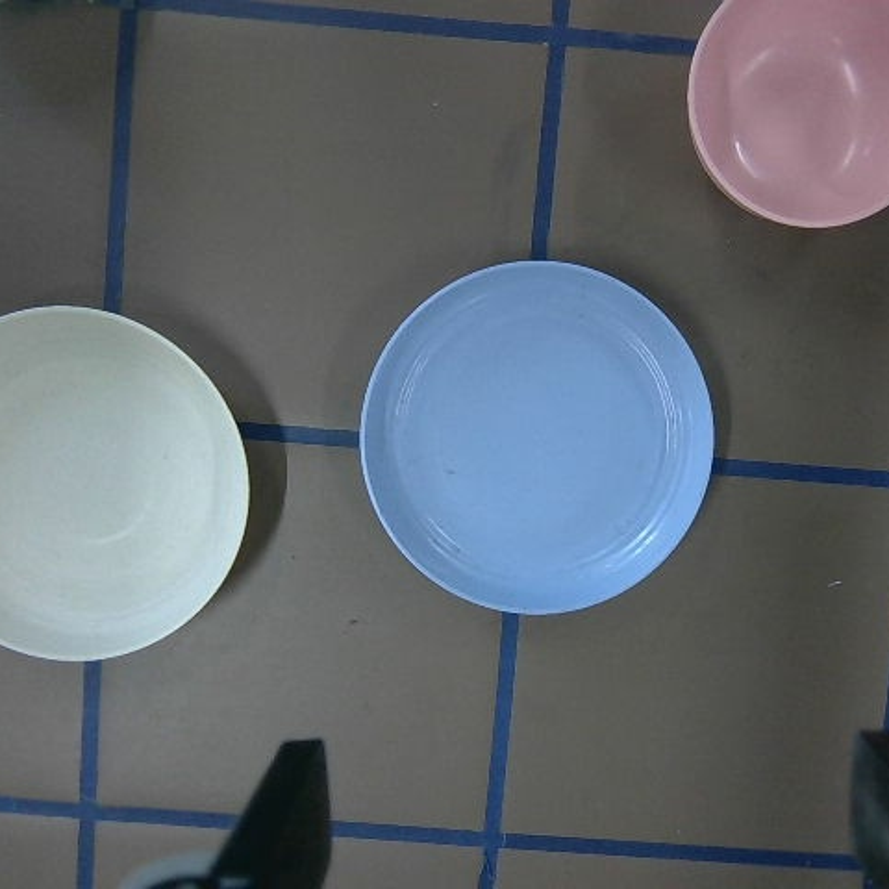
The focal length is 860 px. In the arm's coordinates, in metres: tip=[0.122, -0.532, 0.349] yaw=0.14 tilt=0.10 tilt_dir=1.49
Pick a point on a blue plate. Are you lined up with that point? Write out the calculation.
Blue plate: pixel (539, 421)
Where the gripper would land: (530, 534)
Offset right in the picture ≈ 0.006 m
Offset up in the picture ≈ 0.067 m
Picture right, in the arm's axes = (cos(yaw), sin(yaw)) = (cos(0.14), sin(0.14)) = (0.990, 0.140)
Picture up, in the arm's axes = (-sin(yaw), cos(yaw)) = (-0.140, 0.990)
Move = offset right × picture right + offset up × picture up = 0.006 × (0.990, 0.140) + 0.067 × (-0.140, 0.990) = (-0.003, 0.067) m
Target = tip + move = (0.122, -0.532) + (-0.003, 0.067) = (0.119, -0.465) m
Length of the move = √((-0.003)² + 0.067²) = 0.067 m
Lined up (within 0.02 m)? 0.067 ≥ 0.02, so no
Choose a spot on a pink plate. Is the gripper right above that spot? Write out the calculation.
Pink plate: pixel (819, 97)
Where the gripper would land: (530, 534)
Offset right in the picture ≈ 0.168 m
Offset up in the picture ≈ 0.248 m
Picture right, in the arm's axes = (cos(yaw), sin(yaw)) = (cos(0.14), sin(0.14)) = (0.990, 0.140)
Picture up, in the arm's axes = (-sin(yaw), cos(yaw)) = (-0.140, 0.990)
Move = offset right × picture right + offset up × picture up = 0.168 × (0.990, 0.140) + 0.248 × (-0.140, 0.990) = (0.132, 0.269) m
Target = tip + move = (0.122, -0.532) + (0.132, 0.269) = (0.254, -0.263) m
Length of the move = √(0.132² + 0.269²) = 0.300 m
Lined up (within 0.02 m)? 0.300 ≥ 0.02, so no
